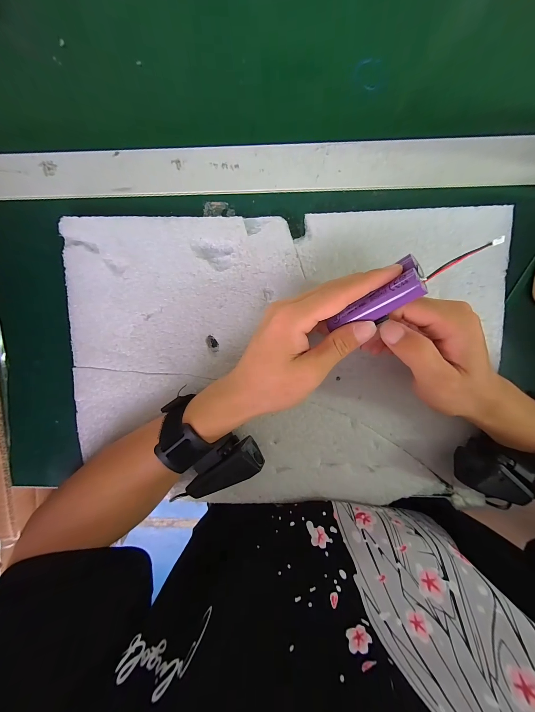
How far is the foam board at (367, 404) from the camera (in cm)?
23.6
